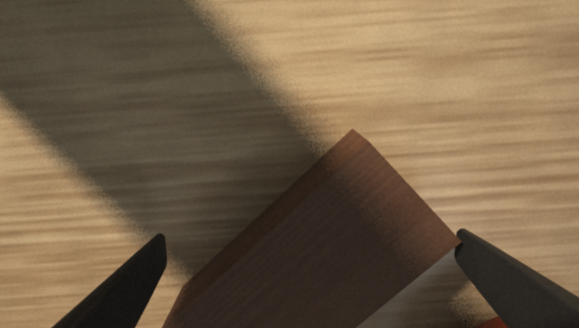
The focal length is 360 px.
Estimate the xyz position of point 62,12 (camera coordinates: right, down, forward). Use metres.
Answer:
(-0.084, -0.056, 0.134)

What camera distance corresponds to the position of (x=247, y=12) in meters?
0.14

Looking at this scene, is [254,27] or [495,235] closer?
[254,27]

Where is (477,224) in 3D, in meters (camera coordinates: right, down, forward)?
(0.080, 0.026, 0.154)

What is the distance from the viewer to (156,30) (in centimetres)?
13.6

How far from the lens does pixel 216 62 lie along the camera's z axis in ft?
0.46

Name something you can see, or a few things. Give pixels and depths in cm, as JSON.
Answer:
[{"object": "block", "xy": [320, 250], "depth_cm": 12.4}]

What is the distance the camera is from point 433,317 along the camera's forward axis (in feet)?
0.54

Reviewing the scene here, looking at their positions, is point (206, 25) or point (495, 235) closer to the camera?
point (206, 25)

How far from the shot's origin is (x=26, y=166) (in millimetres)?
147

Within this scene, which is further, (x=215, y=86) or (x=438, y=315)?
(x=438, y=315)

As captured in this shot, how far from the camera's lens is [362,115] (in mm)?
144

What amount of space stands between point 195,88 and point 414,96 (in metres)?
0.09

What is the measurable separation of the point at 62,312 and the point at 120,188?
67mm

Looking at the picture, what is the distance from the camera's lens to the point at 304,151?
0.481ft

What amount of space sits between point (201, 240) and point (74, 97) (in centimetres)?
7.6

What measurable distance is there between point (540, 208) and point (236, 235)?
0.13m

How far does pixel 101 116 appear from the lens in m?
0.14
